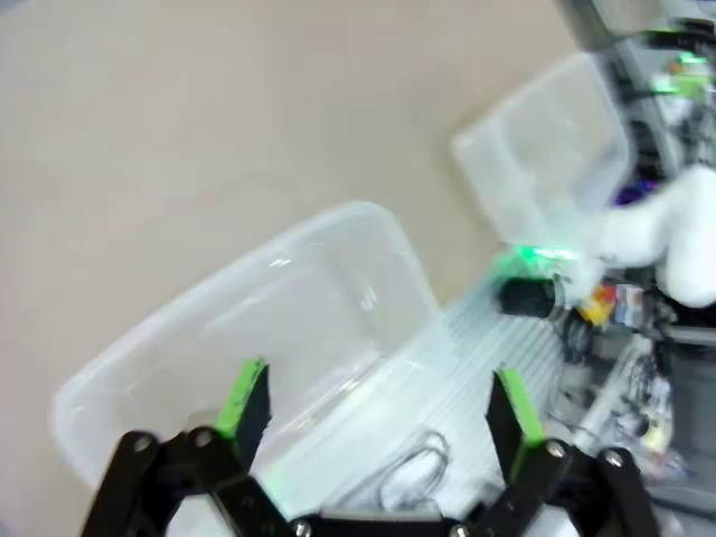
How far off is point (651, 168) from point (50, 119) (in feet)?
6.40

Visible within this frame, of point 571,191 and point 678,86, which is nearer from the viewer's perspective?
point 571,191

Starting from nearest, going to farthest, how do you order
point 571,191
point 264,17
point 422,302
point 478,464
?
point 264,17 < point 422,302 < point 571,191 < point 478,464

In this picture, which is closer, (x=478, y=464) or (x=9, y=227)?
(x=9, y=227)

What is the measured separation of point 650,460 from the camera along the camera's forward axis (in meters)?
0.83

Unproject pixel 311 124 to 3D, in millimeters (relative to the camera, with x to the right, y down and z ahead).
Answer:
(-51, -163, 421)

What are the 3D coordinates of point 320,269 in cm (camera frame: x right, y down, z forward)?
(-4.0, -0.6, 43.2)

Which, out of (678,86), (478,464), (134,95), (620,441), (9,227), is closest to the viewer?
(9,227)

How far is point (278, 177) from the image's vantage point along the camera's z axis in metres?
0.41

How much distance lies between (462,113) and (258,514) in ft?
1.79

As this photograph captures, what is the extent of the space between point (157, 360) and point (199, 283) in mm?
87

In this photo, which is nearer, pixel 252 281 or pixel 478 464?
pixel 252 281

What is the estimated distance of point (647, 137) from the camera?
4.369 ft

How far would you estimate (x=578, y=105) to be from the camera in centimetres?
65.4

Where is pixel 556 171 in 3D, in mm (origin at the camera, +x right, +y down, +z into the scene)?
(337, -174, 618)

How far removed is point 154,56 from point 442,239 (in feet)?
1.32

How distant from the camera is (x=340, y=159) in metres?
0.44

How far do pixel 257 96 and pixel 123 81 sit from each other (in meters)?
0.14

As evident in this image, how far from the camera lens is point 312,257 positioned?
1.402 ft

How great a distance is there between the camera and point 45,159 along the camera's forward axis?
29.8 cm

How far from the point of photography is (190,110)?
362mm

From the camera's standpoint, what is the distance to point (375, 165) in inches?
18.05

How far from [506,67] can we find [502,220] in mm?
265
